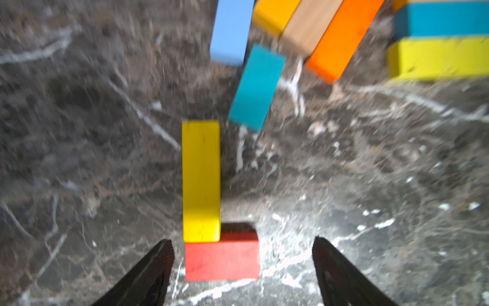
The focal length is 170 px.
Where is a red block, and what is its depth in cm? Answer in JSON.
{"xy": [222, 260], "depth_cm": 13.7}
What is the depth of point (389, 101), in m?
0.157
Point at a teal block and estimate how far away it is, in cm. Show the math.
Location: (256, 87)
Opposite edges: (244, 125), (270, 50)
Apparent span = sqrt((270 - 244)^2 + (125 - 50)^2) = 79 px
True span ≈ 6.2 cm
Distance = focal length * true span / apparent span = 170 * 6.2 / 79 = 13.3 cm
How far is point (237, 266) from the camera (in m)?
0.138
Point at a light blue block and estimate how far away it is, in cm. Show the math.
Location: (231, 29)
Opposite edges: (213, 27), (248, 33)
Apparent span = sqrt((248 - 213)^2 + (33 - 27)^2) = 36 px
True span ≈ 2.8 cm
Distance = focal length * true span / apparent span = 170 * 2.8 / 36 = 13.2 cm
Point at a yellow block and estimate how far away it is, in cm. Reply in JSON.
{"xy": [201, 180], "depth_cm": 13.7}
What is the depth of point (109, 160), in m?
0.150
